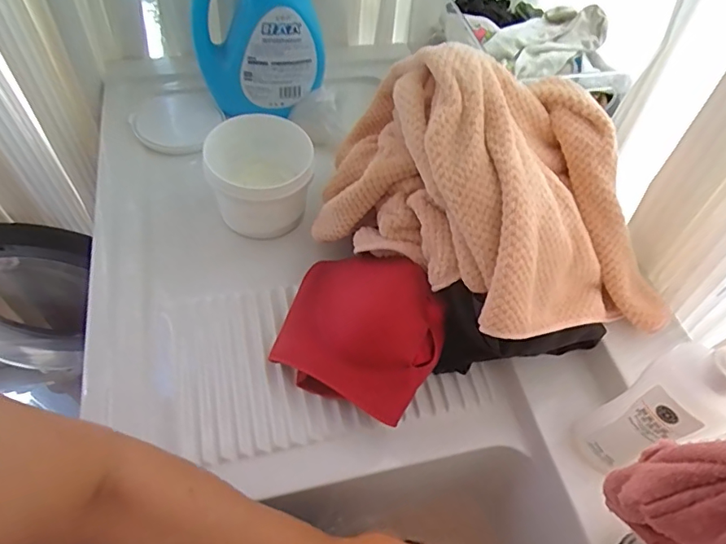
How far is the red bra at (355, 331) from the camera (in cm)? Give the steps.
Edge pixels: (397, 257), (336, 397)
Actual span ≈ 15.5 cm
Apparent span = √((397 − 336)² + (397 − 257)²) = 153 px
Focal length ≈ 510 px
Depth = focal length × actual span ÷ apparent span = 510 × 15.5 ÷ 153 = 51.7 cm
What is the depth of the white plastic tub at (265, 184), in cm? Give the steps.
Edge pixels: (258, 114), (258, 238)
Actual span ≈ 14.7 cm
Apparent span = 238 − 114 = 124 px
Depth = focal length × actual span ÷ apparent span = 510 × 14.7 ÷ 124 = 60.5 cm
